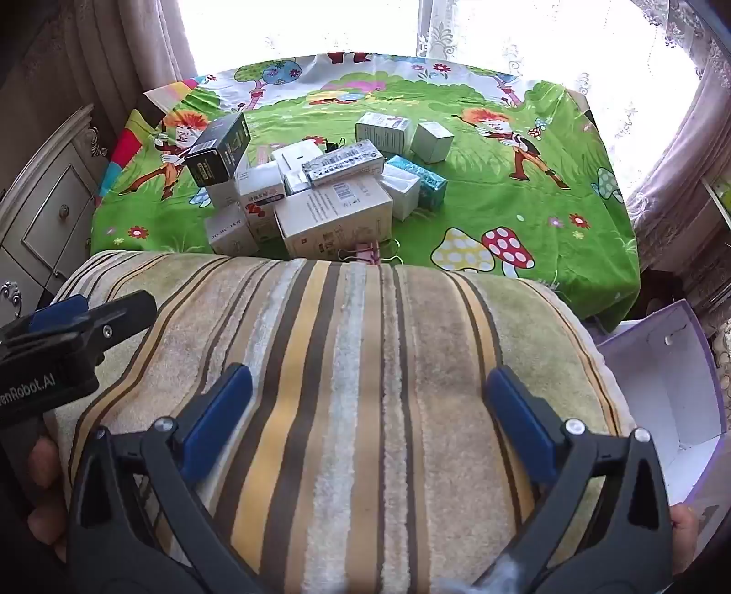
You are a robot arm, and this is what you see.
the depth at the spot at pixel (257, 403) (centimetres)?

10.3 cm from the camera.

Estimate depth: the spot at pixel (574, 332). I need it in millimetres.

About 132 mm.

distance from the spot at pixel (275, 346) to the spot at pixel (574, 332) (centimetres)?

That's roughly 16.4 cm.

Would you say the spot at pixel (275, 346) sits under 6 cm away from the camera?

Nope.

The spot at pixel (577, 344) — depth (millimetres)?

123 mm from the camera.

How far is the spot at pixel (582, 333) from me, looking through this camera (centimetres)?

That's 13.2 cm.

